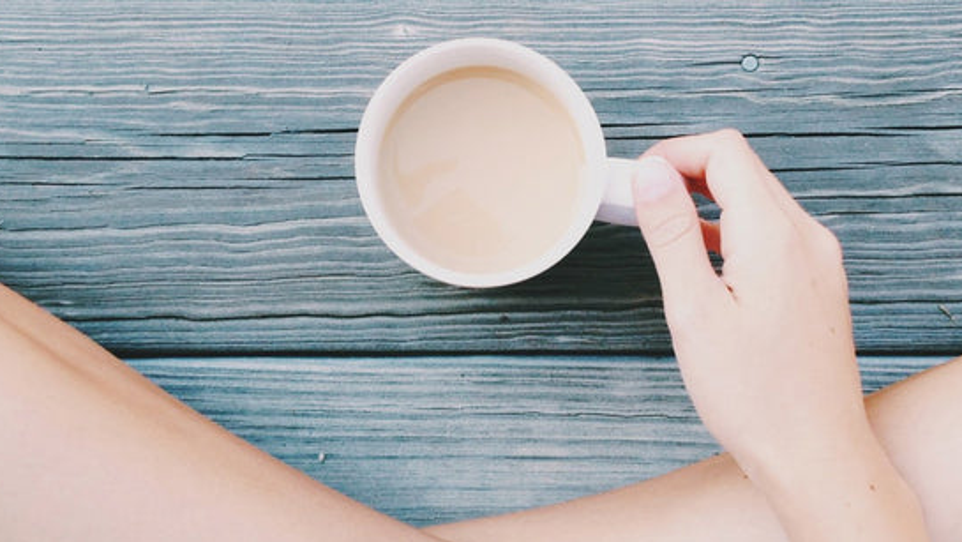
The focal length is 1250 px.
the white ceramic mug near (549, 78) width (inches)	3.8
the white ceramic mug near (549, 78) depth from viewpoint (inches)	19.0
